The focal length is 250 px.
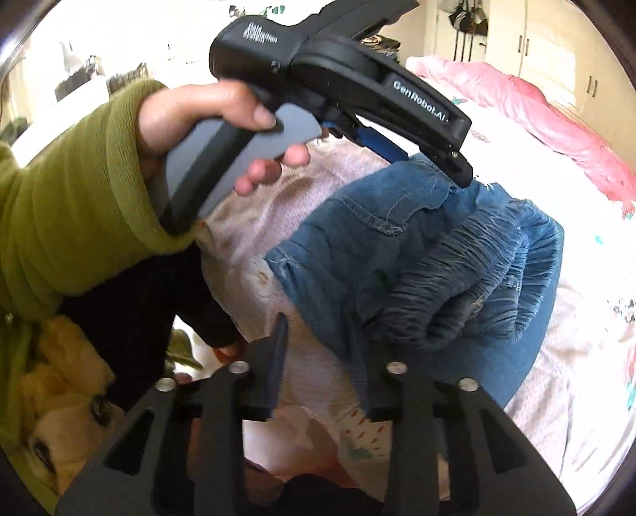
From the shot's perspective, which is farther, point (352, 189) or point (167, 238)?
point (352, 189)

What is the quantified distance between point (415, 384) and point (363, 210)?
0.109m

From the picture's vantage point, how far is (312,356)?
0.153 m

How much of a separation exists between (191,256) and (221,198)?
0.167 m

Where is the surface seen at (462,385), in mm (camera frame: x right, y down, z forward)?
(49, 42, 63)

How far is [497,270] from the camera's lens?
0.117 meters

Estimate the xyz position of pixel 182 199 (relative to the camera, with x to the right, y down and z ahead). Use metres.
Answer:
(-0.076, -0.035, 0.120)

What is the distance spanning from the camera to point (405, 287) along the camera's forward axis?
4.89 inches

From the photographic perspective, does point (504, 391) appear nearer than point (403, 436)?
No

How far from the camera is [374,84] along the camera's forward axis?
3.19 inches

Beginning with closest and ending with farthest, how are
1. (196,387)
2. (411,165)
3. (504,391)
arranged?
(196,387) < (504,391) < (411,165)

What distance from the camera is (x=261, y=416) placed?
6.3cm

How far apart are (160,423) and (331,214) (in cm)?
13.9

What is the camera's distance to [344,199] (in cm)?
15.8

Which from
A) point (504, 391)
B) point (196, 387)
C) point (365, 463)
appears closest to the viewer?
point (196, 387)

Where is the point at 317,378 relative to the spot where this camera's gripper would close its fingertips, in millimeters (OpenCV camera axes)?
(-1, 41, 18)

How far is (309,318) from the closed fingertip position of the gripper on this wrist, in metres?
0.007

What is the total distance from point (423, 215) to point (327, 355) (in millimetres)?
109

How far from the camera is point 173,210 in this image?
12.2 cm

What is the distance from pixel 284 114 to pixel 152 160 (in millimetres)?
77

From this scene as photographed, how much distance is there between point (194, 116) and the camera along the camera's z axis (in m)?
0.093

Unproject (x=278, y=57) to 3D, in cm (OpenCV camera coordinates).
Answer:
(-1.6, -8.6, 7.6)

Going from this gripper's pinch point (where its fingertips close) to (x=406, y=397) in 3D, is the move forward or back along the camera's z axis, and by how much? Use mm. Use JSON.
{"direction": "back", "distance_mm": 69}

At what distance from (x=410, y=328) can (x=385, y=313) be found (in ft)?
0.052

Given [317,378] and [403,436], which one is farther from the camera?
[317,378]

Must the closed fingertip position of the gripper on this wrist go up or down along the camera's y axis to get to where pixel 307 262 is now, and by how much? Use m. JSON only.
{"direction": "up", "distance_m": 0.036}

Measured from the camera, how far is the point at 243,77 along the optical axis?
0.084 meters
